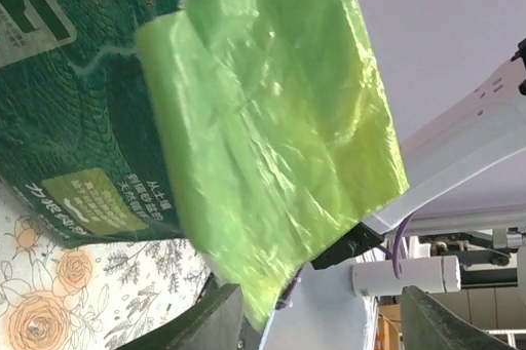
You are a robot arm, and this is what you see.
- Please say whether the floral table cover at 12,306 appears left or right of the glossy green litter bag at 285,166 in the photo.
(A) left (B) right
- A
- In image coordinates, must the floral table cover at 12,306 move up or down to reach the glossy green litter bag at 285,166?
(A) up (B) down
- A
